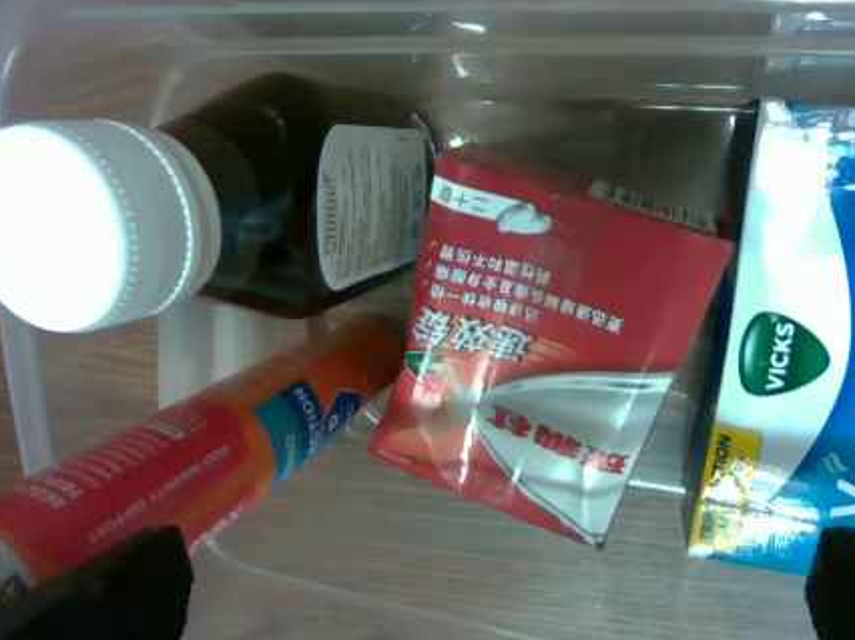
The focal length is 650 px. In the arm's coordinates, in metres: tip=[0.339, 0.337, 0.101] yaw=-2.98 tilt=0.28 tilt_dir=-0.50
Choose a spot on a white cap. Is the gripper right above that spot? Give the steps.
White cap: pixel (75, 227)
Where the gripper would land: (552, 399)
Gap right in the image: about -0.055 m
Gap up in the image: about 0.047 m
Image right, in the arm's axes = (cos(yaw), sin(yaw)) = (cos(-2.98), sin(-2.98)) = (-0.987, -0.161)
Image up, in the arm's axes = (-sin(yaw), cos(yaw)) = (0.161, -0.987)
Move = gap right * image right + gap up * image up = -0.055 * (-0.987, -0.161) + 0.047 * (0.161, -0.987) = (0.062, -0.038) m
Target = tip + move = (0.339, 0.337) + (0.062, -0.038) = (0.401, 0.299) m
Length of the move = sqrt(0.062^2 + (-0.038)^2) = 0.073 m
Lined up (within 0.02 m)? 0.073 >= 0.02, so no
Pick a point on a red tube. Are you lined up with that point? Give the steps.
Red tube: pixel (155, 476)
Where the gripper would land: (552, 399)
Gap right in the image: about -0.062 m
Gap up in the image: about 0.002 m
Image right, in the arm's axes = (cos(yaw), sin(yaw)) = (cos(-2.98), sin(-2.98)) = (-0.987, -0.161)
Image up, in the arm's axes = (-sin(yaw), cos(yaw)) = (0.161, -0.987)
Move = gap right * image right + gap up * image up = -0.062 * (-0.987, -0.161) + 0.002 * (0.161, -0.987) = (0.062, 0.008) m
Target = tip + move = (0.339, 0.337) + (0.062, 0.008) = (0.401, 0.345) m
Length of the move = sqrt(0.062^2 + 0.008^2) = 0.063 m
Lined up (within 0.02 m)? 0.063 >= 0.02, so no
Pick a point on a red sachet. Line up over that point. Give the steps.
Red sachet: pixel (544, 368)
Where the gripper would land: (552, 399)
Gap right in the image: about -0.002 m
Gap up in the image: about 0.007 m
Image right, in the arm's axes = (cos(yaw), sin(yaw)) = (cos(-2.98), sin(-2.98)) = (-0.987, -0.161)
Image up, in the arm's axes = (-sin(yaw), cos(yaw)) = (0.161, -0.987)
Move = gap right * image right + gap up * image up = -0.002 * (-0.987, -0.161) + 0.007 * (0.161, -0.987) = (0.003, -0.007) m
Target = tip + move = (0.339, 0.337) + (0.003, -0.007) = (0.342, 0.330) m
Length of the move = sqrt(0.003^2 + (-0.007)^2) = 0.008 m
Lined up before the move (within 0.02 m)? 0.008 < 0.02, so yes
